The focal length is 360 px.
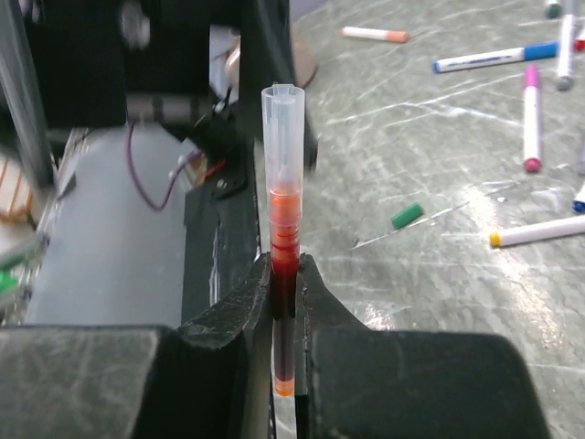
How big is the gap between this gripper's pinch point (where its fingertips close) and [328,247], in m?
0.242

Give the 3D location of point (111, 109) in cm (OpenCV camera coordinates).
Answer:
(-8.9, -5.1, 16.8)

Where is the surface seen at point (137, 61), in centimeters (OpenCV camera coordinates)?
(-8.2, -7.9, 18.0)

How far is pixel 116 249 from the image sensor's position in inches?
23.24

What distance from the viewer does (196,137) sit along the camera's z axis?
51.4 centimetres

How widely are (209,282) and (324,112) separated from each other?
27.4 cm

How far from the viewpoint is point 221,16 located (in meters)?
0.179

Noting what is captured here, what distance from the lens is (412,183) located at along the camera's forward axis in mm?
374

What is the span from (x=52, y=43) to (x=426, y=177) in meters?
0.323

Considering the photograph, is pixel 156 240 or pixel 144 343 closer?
pixel 144 343

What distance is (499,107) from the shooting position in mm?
366

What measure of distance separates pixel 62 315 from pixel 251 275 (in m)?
0.607

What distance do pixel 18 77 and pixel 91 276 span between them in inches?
22.46

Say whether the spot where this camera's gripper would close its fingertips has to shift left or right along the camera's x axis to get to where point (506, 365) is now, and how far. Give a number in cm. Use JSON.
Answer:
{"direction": "right", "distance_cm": 2.4}

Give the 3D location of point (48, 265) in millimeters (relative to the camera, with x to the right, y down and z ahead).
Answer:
(-482, 92, 685)

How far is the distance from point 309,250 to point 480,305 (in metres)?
0.179

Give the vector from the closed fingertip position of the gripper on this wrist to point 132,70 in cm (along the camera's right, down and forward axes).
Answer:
(-7.9, -9.3, 3.2)

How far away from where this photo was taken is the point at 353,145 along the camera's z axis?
0.443m

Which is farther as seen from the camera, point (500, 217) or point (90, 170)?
point (90, 170)

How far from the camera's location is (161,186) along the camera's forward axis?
61.2 cm

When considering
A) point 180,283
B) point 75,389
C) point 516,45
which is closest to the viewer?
point 75,389

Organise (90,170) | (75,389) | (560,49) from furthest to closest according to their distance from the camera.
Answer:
(90,170)
(560,49)
(75,389)

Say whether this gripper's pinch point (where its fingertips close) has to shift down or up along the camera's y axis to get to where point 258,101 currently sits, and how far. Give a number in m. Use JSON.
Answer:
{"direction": "up", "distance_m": 0.074}

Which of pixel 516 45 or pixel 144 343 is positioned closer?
pixel 144 343

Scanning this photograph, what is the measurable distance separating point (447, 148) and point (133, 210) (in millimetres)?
511

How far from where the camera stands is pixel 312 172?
1.495 feet

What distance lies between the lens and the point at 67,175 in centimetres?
86.1
